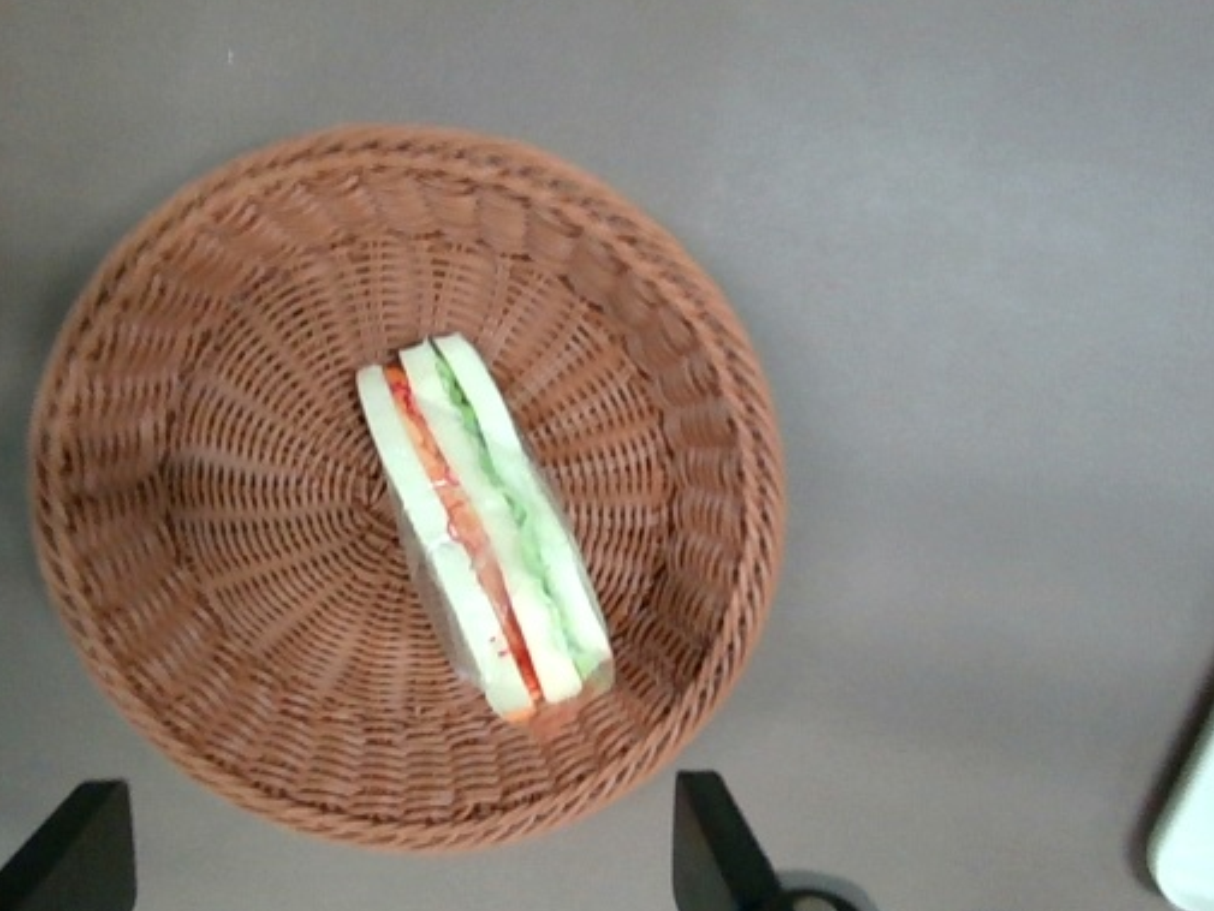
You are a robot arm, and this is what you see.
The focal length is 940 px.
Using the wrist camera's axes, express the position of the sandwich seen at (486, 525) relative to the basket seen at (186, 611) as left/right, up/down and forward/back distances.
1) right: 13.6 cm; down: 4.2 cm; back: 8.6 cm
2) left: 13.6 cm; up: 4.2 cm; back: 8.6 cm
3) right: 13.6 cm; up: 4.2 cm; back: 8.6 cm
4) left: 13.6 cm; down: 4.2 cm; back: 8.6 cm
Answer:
3)
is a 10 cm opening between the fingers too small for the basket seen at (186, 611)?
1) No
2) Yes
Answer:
2)
